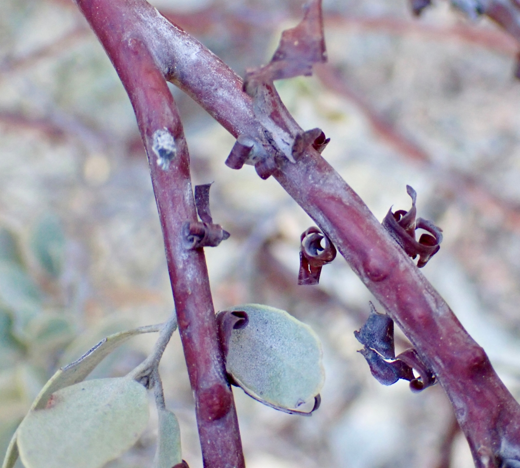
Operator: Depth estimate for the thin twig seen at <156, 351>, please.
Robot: Roughly 14.3 cm.
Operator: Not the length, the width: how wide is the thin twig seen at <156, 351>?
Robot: About 0.2 cm across.
